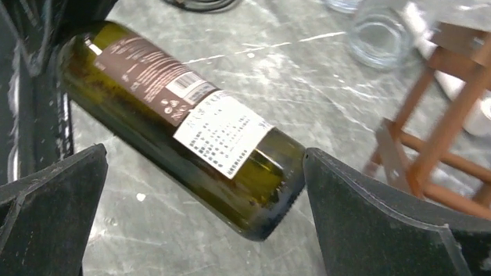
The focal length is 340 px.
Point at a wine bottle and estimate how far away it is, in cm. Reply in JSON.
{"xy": [231, 158], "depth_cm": 20.4}
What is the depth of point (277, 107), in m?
0.45
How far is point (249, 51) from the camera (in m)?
0.49
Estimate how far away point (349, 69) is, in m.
0.48
